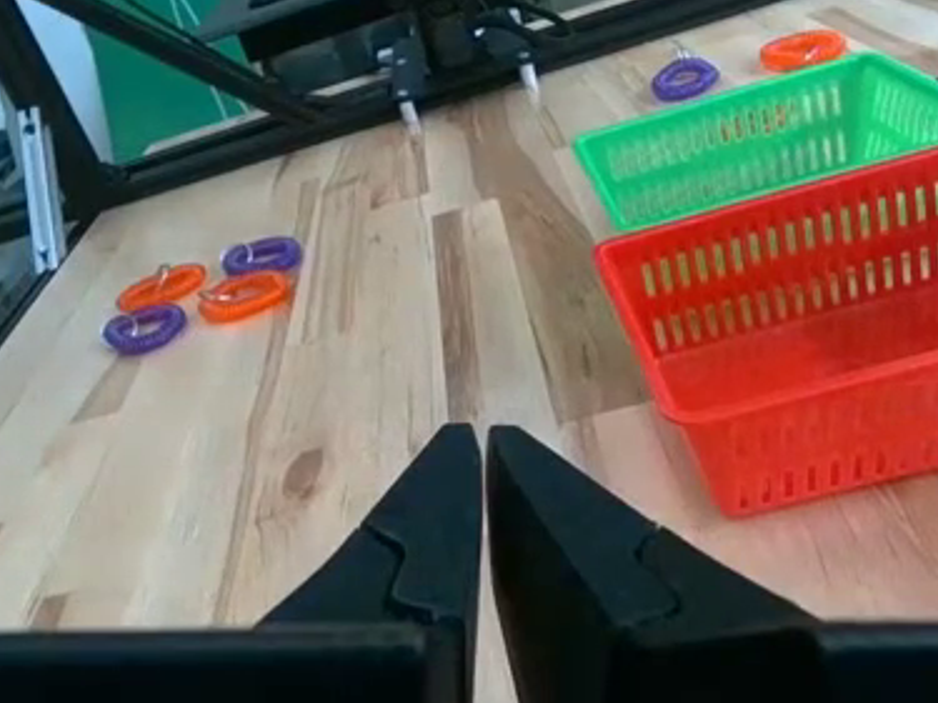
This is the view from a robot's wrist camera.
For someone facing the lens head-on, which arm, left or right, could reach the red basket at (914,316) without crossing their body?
left
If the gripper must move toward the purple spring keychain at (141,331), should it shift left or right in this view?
left
